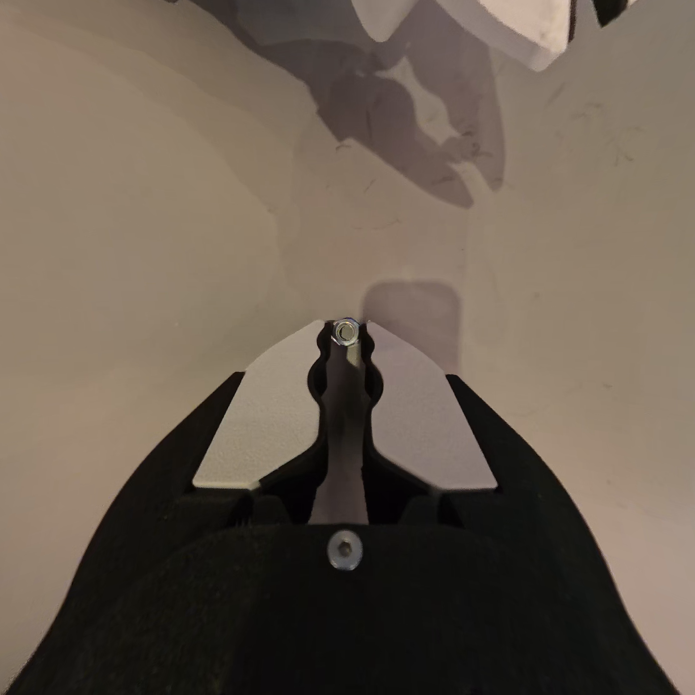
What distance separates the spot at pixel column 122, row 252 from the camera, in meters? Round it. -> 0.15 m
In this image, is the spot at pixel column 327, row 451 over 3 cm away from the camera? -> yes
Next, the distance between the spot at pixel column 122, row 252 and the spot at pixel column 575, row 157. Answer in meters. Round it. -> 0.24 m
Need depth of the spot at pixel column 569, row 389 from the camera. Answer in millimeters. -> 142 mm
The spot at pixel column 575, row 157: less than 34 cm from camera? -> yes
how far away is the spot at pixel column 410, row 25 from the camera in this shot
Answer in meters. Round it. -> 0.16 m
